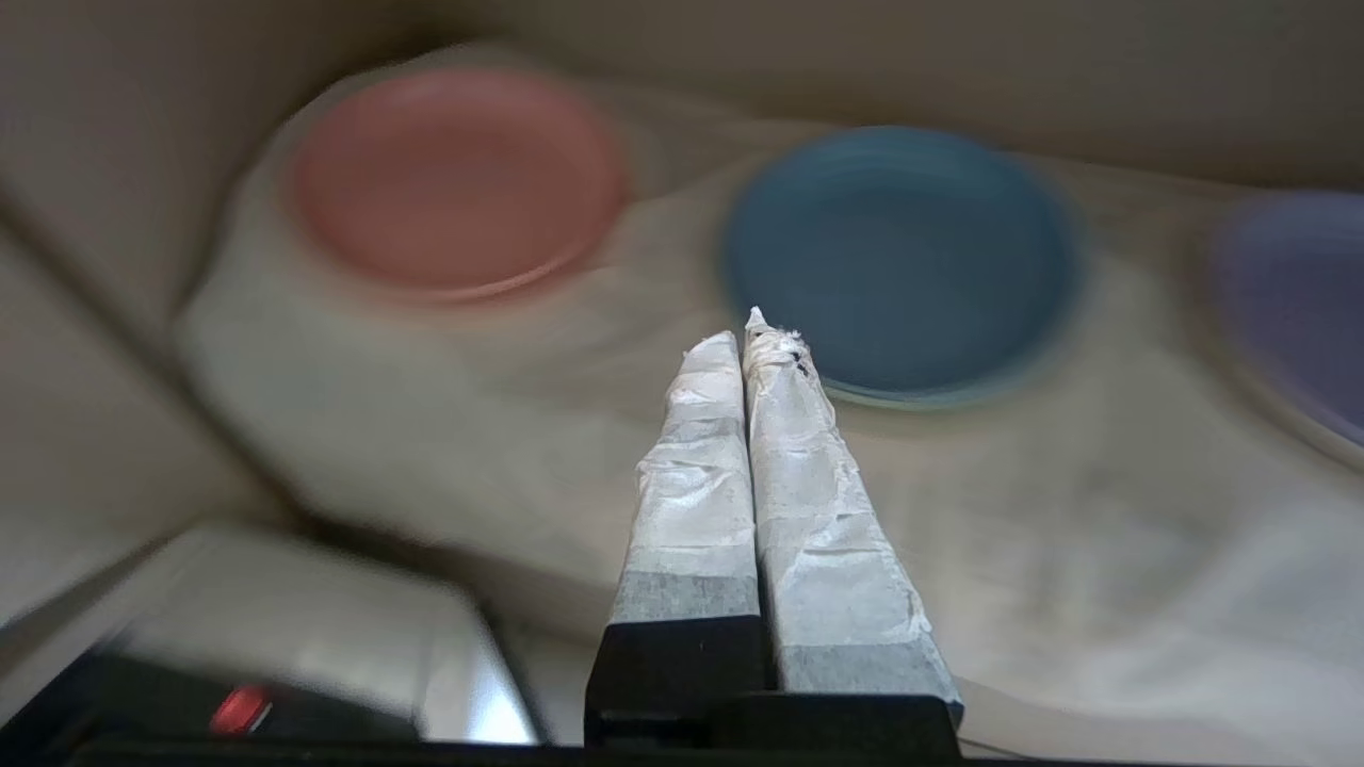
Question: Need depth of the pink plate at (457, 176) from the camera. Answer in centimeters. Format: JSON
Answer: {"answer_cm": 41.8}

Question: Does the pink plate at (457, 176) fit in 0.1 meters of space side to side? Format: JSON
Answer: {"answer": false}

